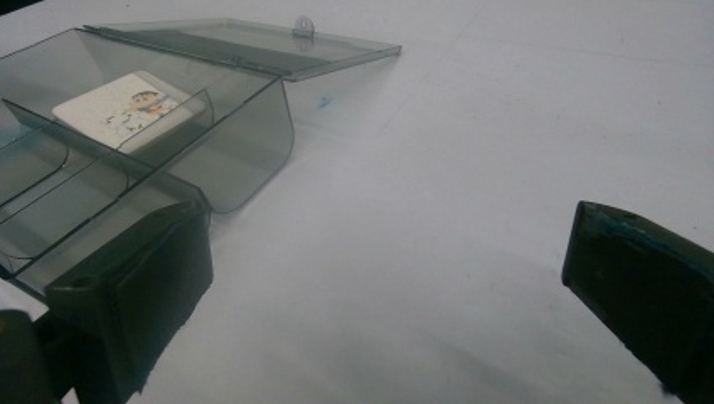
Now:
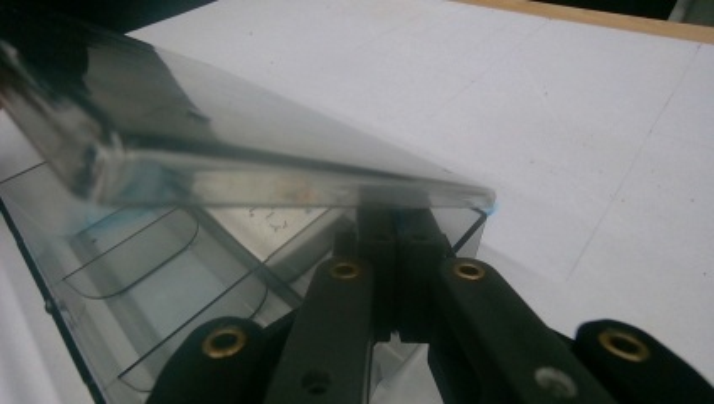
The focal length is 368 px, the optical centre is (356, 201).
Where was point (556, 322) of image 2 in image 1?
[363, 163]
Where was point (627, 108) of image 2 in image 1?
[446, 22]
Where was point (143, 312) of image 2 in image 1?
[18, 218]
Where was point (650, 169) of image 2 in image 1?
[454, 59]
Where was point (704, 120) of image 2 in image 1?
[500, 24]
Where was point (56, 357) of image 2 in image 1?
out of view
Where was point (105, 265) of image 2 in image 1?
out of view
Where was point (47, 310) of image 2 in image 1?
out of view
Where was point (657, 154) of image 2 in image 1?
[461, 49]
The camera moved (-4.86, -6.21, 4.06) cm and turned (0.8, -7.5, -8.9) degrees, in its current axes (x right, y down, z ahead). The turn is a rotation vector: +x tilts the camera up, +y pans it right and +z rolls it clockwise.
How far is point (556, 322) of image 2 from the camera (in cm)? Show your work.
In image 1: (363, 163)
Lens distortion: small
Corrected for the turn = (363, 163) rotated by (-0.8, 7.5, 8.9) degrees = (417, 173)
Shift in y = 173 - 322 = -149 px
Pixels from centre = 173 - 201 = -28 px
Depth = (focal length · move down - pixels from centre · move ahead) / shift = (368 · (-6.21) - (-28) · 4.06) / (-149) = (-2285.28 - (-113.68)) / (-149) = -2171.6 / (-149) = 14.6 cm
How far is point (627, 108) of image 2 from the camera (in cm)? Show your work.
In image 1: (446, 22)
Lens distortion: small
Corrected for the turn = (446, 22) rotated by (-0.8, 7.5, 8.9) degrees = (526, 41)
Shift in x = 526 - 627 = -101 px
Pixels from centre = 526 - 356 = 170 px
Depth = (focal length · move right - pixels from centre · move ahead) / shift = (368 · (-4.86) - 170 · 4.06) / (-101) = (-1788.48 - 690.2) / (-101) = -2478.68 / (-101) = 24.5 cm
